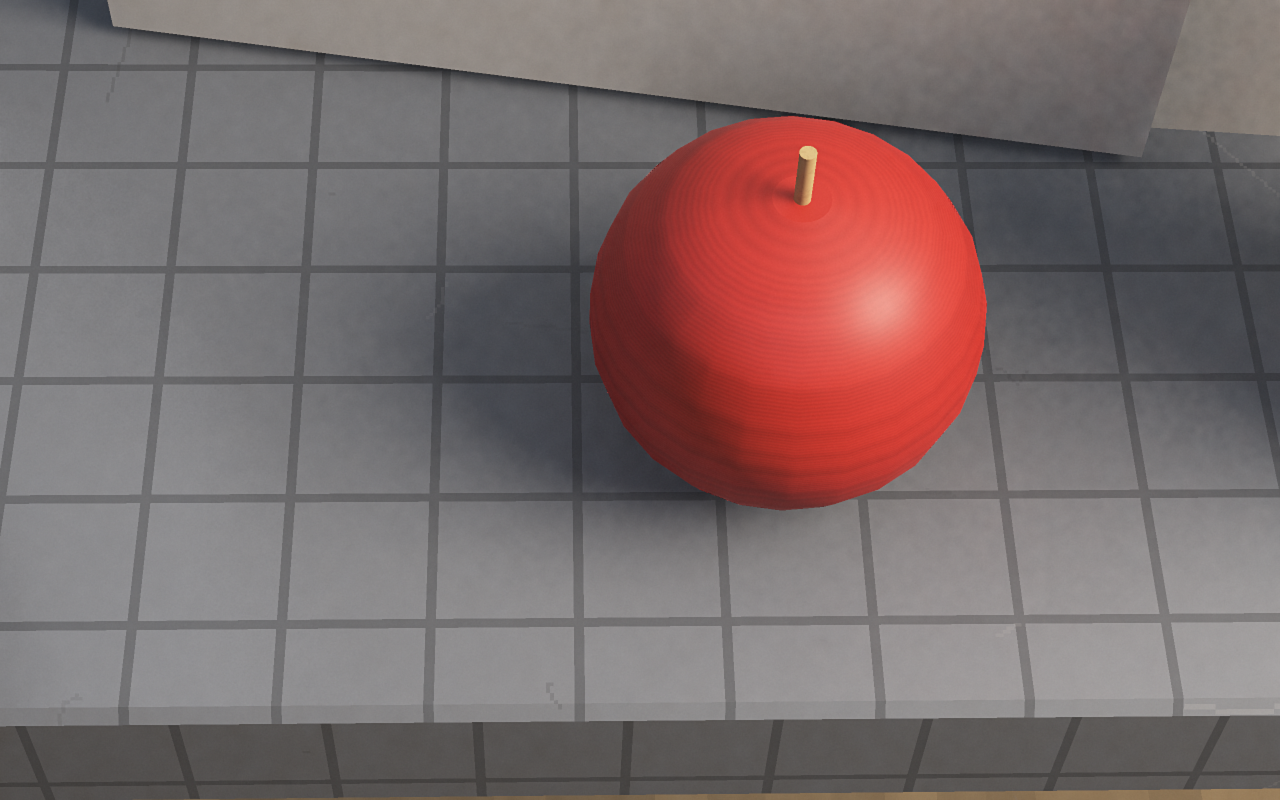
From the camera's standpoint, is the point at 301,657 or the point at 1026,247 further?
the point at 1026,247

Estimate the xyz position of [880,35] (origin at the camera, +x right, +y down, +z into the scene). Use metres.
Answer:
(0.040, -0.061, 0.401)

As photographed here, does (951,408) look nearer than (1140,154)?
Yes

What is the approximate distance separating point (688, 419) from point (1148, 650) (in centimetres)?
8.2

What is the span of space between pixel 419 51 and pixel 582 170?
0.04 metres

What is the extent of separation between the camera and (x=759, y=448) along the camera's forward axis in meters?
0.34

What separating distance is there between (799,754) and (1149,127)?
0.13 m

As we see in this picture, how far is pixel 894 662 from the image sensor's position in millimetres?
363

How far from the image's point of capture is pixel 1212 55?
0.41 metres

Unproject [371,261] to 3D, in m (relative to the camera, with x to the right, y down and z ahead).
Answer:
(-0.045, -0.023, 0.403)

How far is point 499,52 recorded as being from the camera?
418 mm

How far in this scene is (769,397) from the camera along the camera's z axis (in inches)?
13.32

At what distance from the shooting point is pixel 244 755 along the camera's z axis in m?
0.36

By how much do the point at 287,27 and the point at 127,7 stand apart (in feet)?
0.09

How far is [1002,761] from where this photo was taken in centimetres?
37.3

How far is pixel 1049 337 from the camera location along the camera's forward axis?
0.40m

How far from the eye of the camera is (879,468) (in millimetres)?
351

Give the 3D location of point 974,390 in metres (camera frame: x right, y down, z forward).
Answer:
(0.055, -0.002, 0.391)

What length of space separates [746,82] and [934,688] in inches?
4.55

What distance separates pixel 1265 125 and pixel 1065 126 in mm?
38

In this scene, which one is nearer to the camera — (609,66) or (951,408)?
(951,408)
